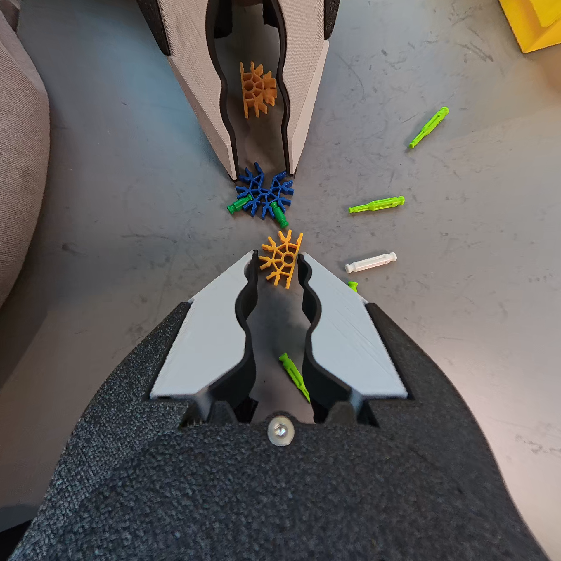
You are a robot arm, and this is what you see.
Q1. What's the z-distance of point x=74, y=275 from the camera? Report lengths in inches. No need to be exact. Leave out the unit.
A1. 6

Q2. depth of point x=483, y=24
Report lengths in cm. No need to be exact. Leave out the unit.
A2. 18

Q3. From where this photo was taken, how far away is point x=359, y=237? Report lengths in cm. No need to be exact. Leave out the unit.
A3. 16

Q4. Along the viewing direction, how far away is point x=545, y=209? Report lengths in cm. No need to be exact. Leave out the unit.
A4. 16

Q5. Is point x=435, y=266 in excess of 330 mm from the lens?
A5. no

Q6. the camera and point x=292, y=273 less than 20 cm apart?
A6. yes

